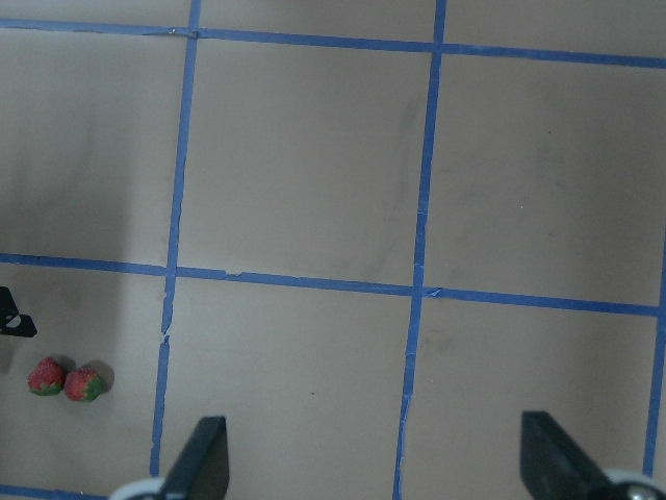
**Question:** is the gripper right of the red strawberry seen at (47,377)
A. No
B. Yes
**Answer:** B

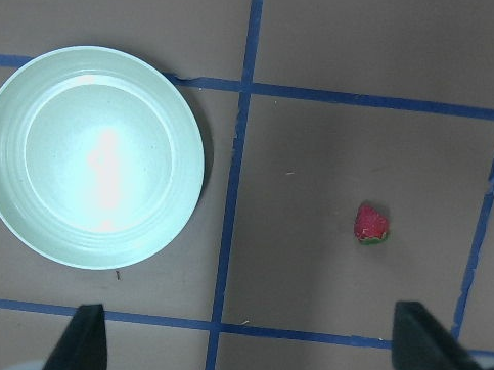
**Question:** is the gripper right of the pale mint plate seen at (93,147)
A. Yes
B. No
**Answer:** A

